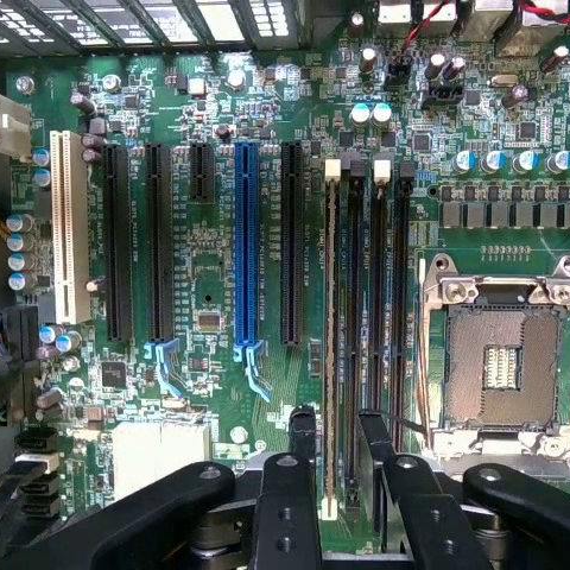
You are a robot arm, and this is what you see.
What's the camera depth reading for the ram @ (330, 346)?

21.4 cm or so.

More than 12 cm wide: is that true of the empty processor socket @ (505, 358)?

No.

